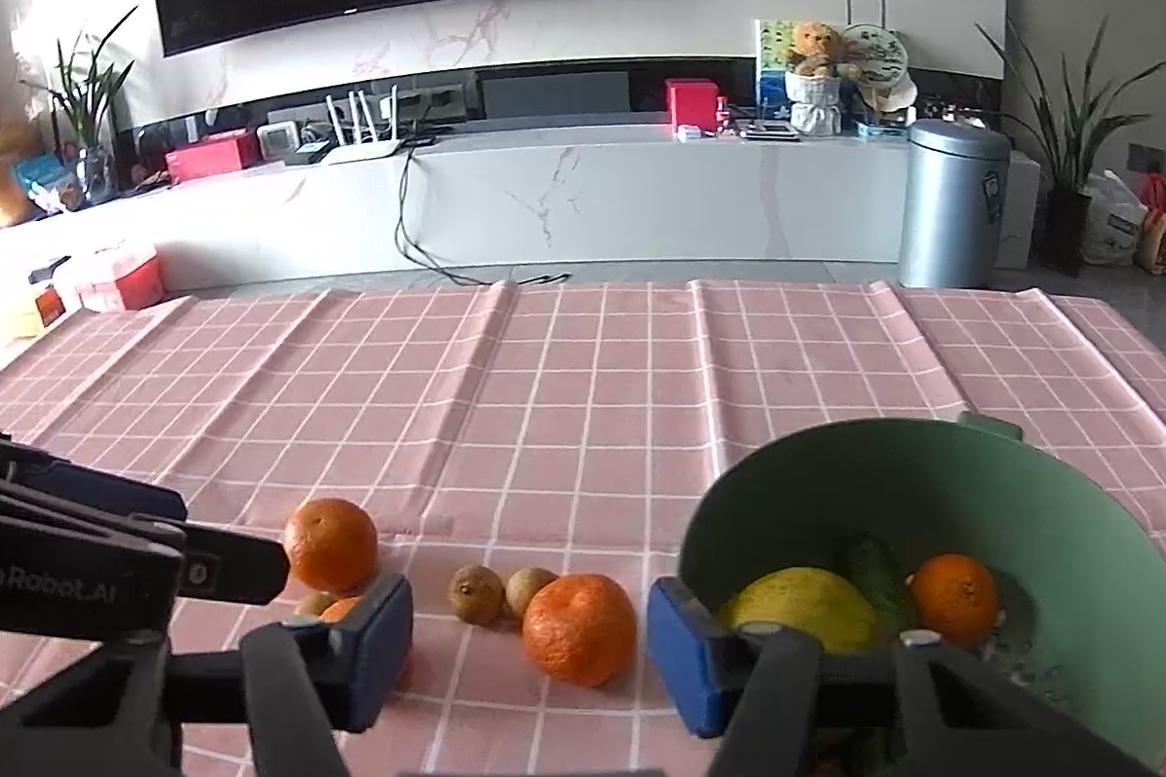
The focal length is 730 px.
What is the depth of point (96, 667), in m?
0.076
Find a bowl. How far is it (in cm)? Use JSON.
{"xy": [1146, 542], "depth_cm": 19.9}
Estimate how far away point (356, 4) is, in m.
1.605
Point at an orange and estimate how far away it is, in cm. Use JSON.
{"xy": [580, 629], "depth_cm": 26.4}
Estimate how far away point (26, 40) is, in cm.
172.0
